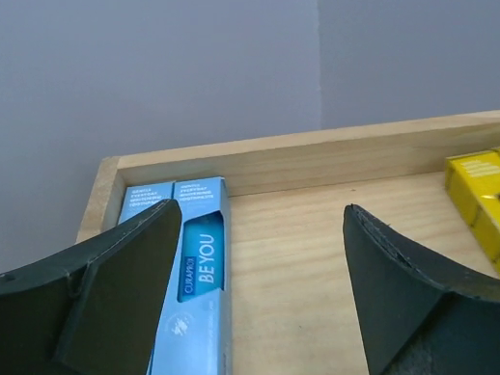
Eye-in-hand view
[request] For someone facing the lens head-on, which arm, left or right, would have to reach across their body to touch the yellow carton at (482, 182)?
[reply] right
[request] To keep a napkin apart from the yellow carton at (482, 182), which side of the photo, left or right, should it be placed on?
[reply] left
